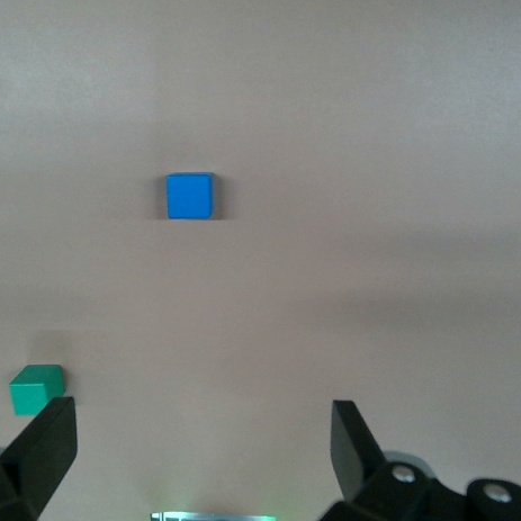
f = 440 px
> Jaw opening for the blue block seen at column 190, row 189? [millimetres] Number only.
53
